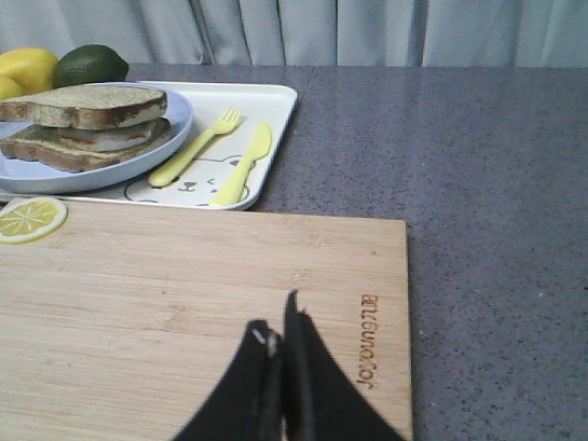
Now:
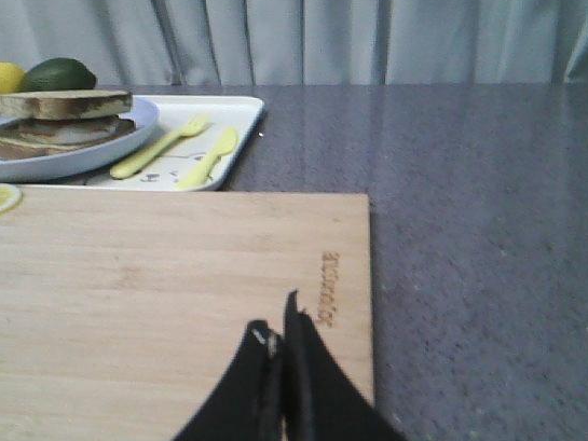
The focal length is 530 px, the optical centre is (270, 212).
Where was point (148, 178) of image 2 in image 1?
[186, 187]
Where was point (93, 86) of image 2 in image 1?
[126, 75]
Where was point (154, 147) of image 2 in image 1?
[190, 148]
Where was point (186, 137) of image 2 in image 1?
[220, 135]
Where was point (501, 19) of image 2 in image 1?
[549, 0]
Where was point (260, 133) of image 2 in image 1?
[294, 130]
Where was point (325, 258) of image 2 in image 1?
[364, 301]
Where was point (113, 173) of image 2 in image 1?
[152, 181]
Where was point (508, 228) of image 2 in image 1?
[546, 261]
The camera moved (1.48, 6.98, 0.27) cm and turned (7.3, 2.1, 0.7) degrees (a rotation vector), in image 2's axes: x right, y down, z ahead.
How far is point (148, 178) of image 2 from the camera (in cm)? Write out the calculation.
In image 1: (186, 187)
Lens distortion: small
With the camera's turn undone = (186, 187) rotated by (-7.3, -2.1, -0.7) degrees = (166, 256)
Shift in y = 256 - 178 = 78 px
Pixels from centre = 256 - 212 = 44 px
Depth = (focal length * move down - pixels from centre * move ahead) / shift = (530 * 6.98 - 44 * 0.27) / 78 = (3699.4 - 11.88) / 78 = 3687.52 / 78 = 47.3 cm
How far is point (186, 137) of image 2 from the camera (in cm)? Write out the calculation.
In image 1: (220, 135)
Lens distortion: small
With the camera's turn undone = (220, 135) rotated by (-7.3, -2.1, -0.7) degrees = (200, 204)
Shift in y = 204 - 137 = 67 px
Pixels from centre = 204 - 212 = -8 px
Depth = (focal length * move down - pixels from centre * move ahead) / shift = (530 * 6.98 - (-8) * 0.27) / 67 = (3699.4 - (-2.16)) / 67 = 3701.56 / 67 = 55.2 cm
